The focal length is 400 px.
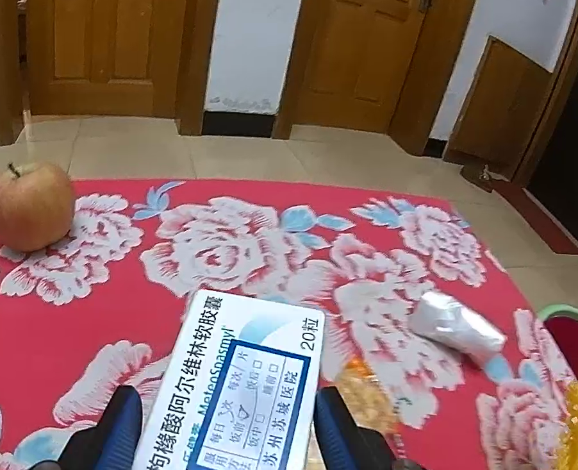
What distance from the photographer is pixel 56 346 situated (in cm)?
19.4

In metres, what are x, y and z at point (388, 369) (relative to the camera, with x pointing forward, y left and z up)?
(0.244, -0.067, -0.086)

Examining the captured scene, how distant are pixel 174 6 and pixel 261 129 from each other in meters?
0.736

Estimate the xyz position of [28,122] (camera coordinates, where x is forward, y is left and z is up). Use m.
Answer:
(1.619, 1.271, 0.621)

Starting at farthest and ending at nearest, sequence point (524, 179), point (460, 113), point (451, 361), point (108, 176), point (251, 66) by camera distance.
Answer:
point (524, 179)
point (460, 113)
point (251, 66)
point (108, 176)
point (451, 361)

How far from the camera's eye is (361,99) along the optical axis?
223.5cm

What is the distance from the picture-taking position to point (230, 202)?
0.356m

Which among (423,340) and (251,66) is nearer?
(423,340)

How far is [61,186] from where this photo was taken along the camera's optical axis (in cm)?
24.2

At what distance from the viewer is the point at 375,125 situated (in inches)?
94.10

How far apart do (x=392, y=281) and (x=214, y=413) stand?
9.50 inches

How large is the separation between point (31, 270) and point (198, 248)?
0.419 feet

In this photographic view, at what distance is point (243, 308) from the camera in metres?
0.137

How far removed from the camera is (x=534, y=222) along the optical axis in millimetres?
2099

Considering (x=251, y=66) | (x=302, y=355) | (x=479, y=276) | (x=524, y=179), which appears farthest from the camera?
(x=524, y=179)

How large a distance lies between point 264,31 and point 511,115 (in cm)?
173.7

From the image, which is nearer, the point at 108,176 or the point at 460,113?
the point at 108,176

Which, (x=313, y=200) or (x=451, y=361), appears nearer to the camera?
(x=451, y=361)

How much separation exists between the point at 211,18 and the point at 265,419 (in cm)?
169.5

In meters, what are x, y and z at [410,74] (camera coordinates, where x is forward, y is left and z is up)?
(2.210, -0.762, 0.997)

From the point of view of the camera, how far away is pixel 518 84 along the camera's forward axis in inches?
83.43

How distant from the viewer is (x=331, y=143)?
2.067m

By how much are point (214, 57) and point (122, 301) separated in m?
1.590
